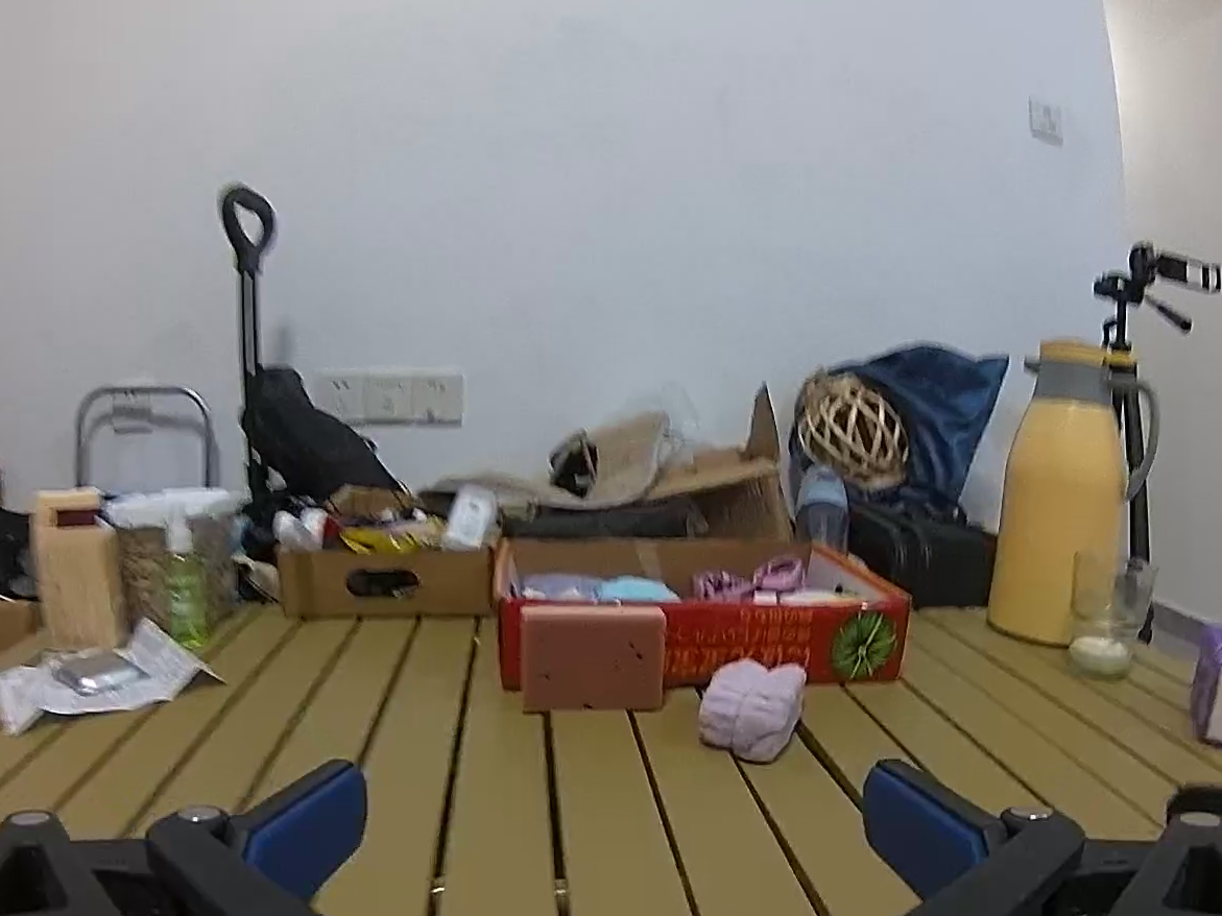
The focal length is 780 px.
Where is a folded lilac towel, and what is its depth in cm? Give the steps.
Position in the image: (755, 709)
Endpoints: (700, 704), (800, 716)
Apparent size = √((800 - 700)² + (716 - 704)²) = 101 px
Real size ≈ 6.5 cm
Depth = focal length · real size / apparent size = 780 · 6.5 / 101 = 50.2 cm
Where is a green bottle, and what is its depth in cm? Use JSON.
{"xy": [186, 589], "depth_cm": 61.5}
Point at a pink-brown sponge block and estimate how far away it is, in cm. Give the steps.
Position in the image: (593, 657)
Endpoints: (520, 658), (665, 660)
Apparent size = √((665 - 520)² + (660 - 658)²) = 145 px
Real size ≈ 9.9 cm
Depth = focal length · real size / apparent size = 780 · 9.9 / 145 = 53.3 cm
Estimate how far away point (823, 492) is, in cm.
98.5
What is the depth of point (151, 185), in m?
1.095
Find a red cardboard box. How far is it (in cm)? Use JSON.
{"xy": [789, 642], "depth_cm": 57.5}
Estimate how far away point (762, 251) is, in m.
1.260
